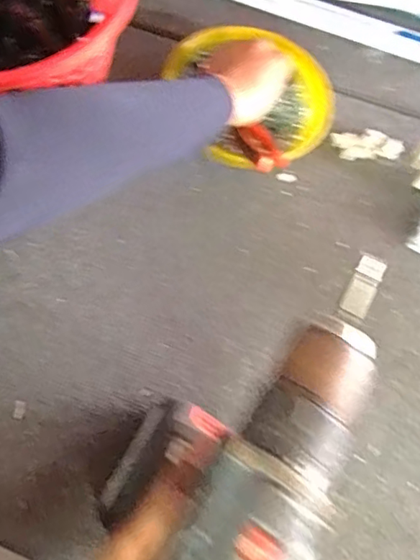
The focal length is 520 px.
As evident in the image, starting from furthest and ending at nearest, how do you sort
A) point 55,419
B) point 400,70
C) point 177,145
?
1. point 400,70
2. point 55,419
3. point 177,145

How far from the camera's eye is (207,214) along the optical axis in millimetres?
646

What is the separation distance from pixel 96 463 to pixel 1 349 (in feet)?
0.480

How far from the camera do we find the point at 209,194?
653mm

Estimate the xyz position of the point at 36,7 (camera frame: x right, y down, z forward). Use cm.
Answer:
(-17.7, -28.0, 48.2)

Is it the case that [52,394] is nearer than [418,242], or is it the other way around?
[52,394]

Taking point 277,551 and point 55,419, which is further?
point 55,419

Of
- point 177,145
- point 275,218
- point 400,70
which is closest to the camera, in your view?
point 177,145

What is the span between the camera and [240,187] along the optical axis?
66.6cm

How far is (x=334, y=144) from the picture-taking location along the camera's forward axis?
2.325 feet

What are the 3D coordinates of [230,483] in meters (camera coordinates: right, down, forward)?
(0.007, 0.091, 0.270)

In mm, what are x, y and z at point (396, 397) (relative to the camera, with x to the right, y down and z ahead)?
(187, 114, 618)

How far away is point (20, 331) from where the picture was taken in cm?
55.3

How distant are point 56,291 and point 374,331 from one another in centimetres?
35.5

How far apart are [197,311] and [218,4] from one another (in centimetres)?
47.7

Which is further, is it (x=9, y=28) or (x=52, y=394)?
(x=52, y=394)

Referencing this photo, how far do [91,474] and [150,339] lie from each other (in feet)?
0.463

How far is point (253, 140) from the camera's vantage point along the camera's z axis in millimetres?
661

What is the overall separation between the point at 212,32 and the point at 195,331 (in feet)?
1.229

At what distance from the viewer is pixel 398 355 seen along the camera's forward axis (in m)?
0.639

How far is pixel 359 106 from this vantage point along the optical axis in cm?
75.4

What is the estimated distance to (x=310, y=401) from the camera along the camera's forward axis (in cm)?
28.4

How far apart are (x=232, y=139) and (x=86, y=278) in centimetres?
25.3
